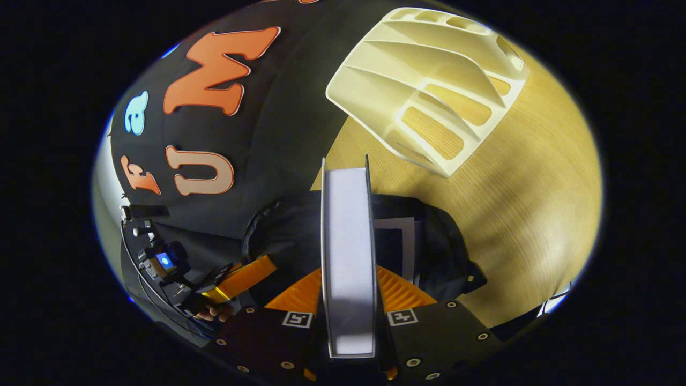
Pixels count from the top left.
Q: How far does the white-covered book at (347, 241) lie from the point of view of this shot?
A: 0.111 meters.
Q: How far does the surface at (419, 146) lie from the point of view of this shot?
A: 0.291 meters.
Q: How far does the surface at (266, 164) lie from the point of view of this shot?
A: 0.608 meters.
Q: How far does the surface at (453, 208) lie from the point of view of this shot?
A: 0.226 meters.
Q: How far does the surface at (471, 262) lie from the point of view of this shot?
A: 0.176 meters.
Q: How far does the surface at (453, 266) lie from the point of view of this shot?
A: 0.181 meters.
